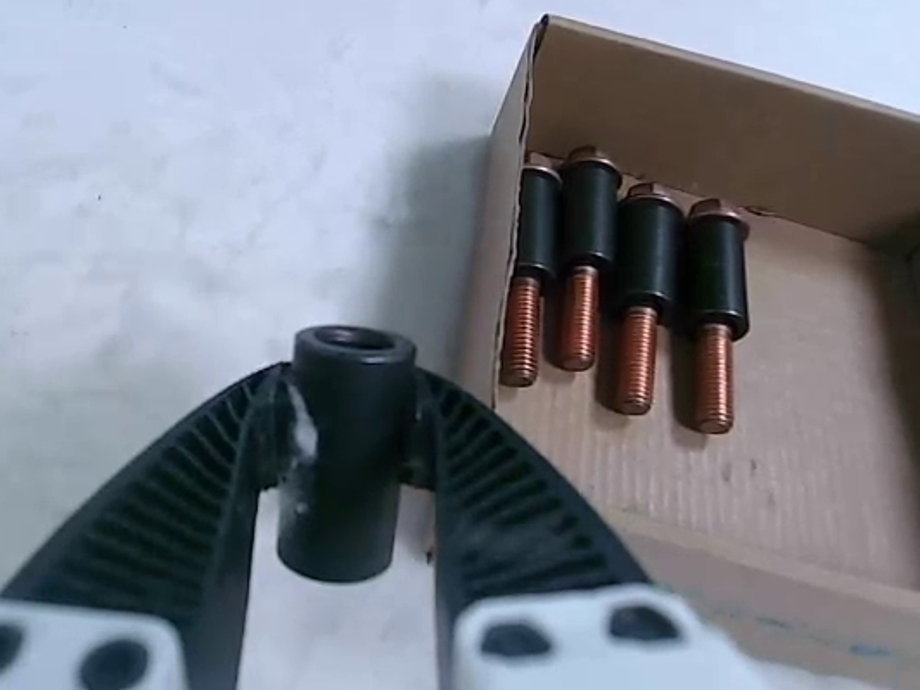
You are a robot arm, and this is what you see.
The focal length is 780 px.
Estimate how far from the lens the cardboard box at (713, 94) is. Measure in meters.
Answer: The camera is 0.235 m from the cardboard box at (713, 94).
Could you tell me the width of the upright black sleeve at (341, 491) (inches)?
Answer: Just about 0.7 in.
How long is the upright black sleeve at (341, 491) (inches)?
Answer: I'd put the upright black sleeve at (341, 491) at 1.6 in.
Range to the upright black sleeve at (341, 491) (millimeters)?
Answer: The upright black sleeve at (341, 491) sits about 123 mm away.
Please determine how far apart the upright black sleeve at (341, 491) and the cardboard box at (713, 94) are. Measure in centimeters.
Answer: I get 17.7 cm.
